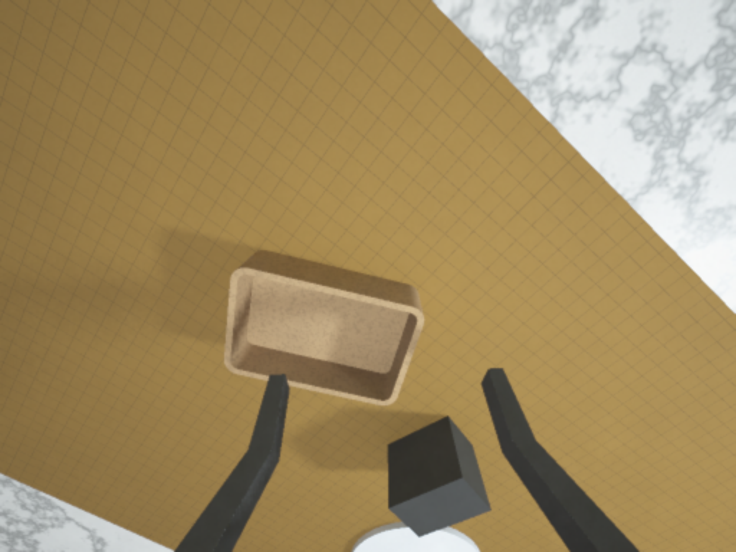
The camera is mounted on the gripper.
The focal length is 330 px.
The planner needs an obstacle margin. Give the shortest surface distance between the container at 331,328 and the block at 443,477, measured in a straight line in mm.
Approximately 43 mm.

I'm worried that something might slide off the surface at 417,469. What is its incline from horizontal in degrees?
Approximately 90°.

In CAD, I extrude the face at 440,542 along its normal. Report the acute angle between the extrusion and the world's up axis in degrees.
Approximately 0°.

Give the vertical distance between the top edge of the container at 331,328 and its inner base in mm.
Approximately 20 mm.

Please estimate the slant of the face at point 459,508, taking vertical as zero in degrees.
Approximately 90°.

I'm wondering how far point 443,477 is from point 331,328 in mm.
Approximately 90 mm.

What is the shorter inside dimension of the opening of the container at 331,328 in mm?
Approximately 49 mm.

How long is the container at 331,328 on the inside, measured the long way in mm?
Approximately 76 mm.

